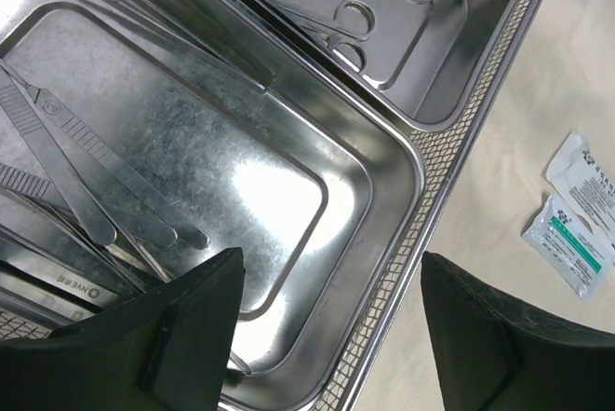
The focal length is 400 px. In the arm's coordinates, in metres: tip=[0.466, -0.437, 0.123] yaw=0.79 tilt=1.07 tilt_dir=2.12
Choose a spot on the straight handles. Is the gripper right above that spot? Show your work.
Straight handles: pixel (63, 169)
Where the gripper would land: (270, 261)
Offset right in the image ≈ -0.102 m
Offset up in the image ≈ 0.042 m
Image right, in the arm's axes = (cos(yaw), sin(yaw)) = (cos(0.79), sin(0.79)) = (0.704, 0.710)
Image up, in the arm's axes = (-sin(yaw), cos(yaw)) = (-0.710, 0.704)
Move = offset right · image right + offset up · image up = -0.102 · (0.704, 0.710) + 0.042 · (-0.710, 0.704) = (-0.102, -0.043) m
Goal = tip + move = (0.466, -0.437) + (-0.102, -0.043) = (0.364, -0.480) m
Length of the move = √((-0.102)² + (-0.043)²) = 0.111 m
Lined up (within 0.02 m)? 0.111 ≥ 0.02, so no
